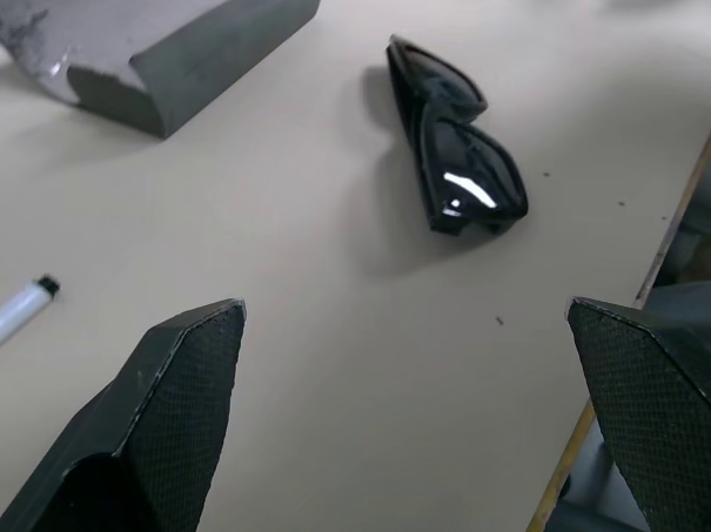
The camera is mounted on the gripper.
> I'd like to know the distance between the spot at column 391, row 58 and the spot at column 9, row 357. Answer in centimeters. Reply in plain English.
It comes to 21.7 centimetres.
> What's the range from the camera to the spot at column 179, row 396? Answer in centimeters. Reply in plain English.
Close to 6.9 centimetres.
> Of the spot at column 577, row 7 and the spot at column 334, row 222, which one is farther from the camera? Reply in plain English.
The spot at column 577, row 7 is farther.
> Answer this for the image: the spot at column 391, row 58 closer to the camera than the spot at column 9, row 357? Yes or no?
no
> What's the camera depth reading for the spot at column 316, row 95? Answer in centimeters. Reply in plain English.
25.2 centimetres.
